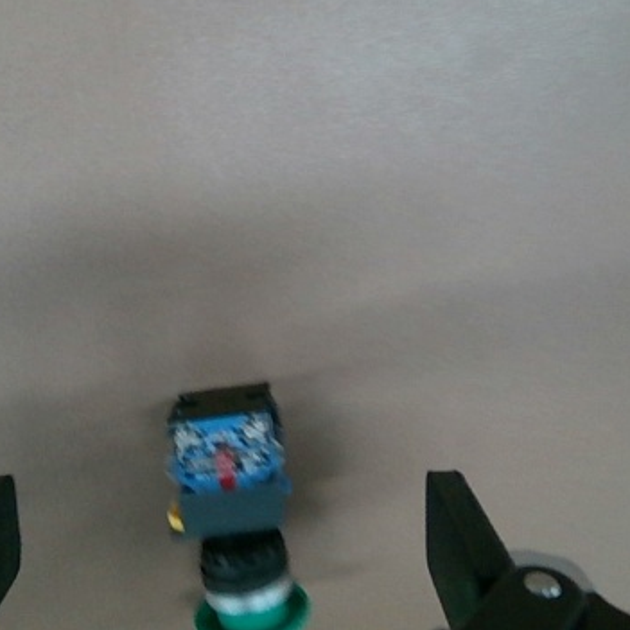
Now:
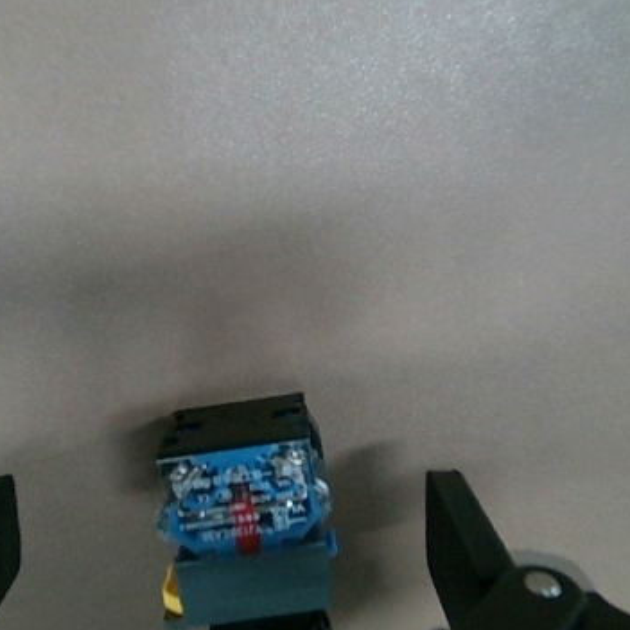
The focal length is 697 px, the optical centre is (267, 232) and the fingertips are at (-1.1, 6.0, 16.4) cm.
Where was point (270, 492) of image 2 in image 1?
[242, 448]
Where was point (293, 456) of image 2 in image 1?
[259, 425]
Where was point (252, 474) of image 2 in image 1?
[230, 436]
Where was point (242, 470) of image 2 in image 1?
[224, 433]
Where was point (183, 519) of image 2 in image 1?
[184, 465]
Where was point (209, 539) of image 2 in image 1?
[201, 479]
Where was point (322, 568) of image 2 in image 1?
[278, 500]
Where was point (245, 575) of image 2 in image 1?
[225, 504]
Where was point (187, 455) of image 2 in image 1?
[186, 421]
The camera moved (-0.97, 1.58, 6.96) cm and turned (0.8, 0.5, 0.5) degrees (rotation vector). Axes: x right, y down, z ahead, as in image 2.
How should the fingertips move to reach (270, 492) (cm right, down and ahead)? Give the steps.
Same point in image 1: (242, 448)
Lens distortion: small
With the camera's turn undone = (242, 448) rotated by (-0.8, -0.5, -0.5) degrees = (238, 459)
Parallax in y = 459 - 492 = -33 px
Pixels from centre = 459 - 232 = 227 px
Depth = (focal length * move down - pixels from centre * move ahead) / parallax = (697 * 1.58 - 227 * 6.96) / (-33) = (1101.26 - 1579.92) / (-33) = -478.66 / (-33) = 14.5 cm
Right of the camera = (x - centre x) * depth / focal length = (270 - 267) * 14.5 / 697 = 0.1 cm
Down from the camera = (y - centre y) * depth / focal length = (492 - 232) * 14.5 / 697 = 5.4 cm
Offset = (right, down, depth) - fingertips = (0.1, 5.4, 14.5) - (-1.1, 6.0, 16.4) = (1.2, -0.6, -1.9) cm
Would the fingertips close on that exact spot? yes
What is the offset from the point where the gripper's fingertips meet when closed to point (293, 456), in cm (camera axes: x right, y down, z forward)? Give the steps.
Same point in image 1: (259, 425)
Lens distortion: small
With the camera's turn undone = (259, 425) rotated by (-0.8, -0.5, -0.5) degrees = (255, 436)
Parallax in x = 255 - 293 = -38 px
Pixels from centre = 255 - 267 = -12 px
Depth = (focal length * move right - pixels from centre * move ahead) / parallax = (697 * (-0.97) - (-12) * 6.96) / (-38) = (-676.09 - (-83.52)) / (-38) = -592.57 / (-38) = 15.6 cm
Right of the camera = (x - centre x) * depth / focal length = (293 - 267) * 15.6 / 697 = 0.6 cm
Down from the camera = (y - centre y) * depth / focal length = (456 - 232) * 15.6 / 697 = 5.0 cm
Offset = (right, down, depth) - fingertips = (0.6, 5.0, 15.6) - (-1.1, 6.0, 16.4) = (1.7, -1.0, -0.8) cm
Would the fingertips close on that exact spot? yes
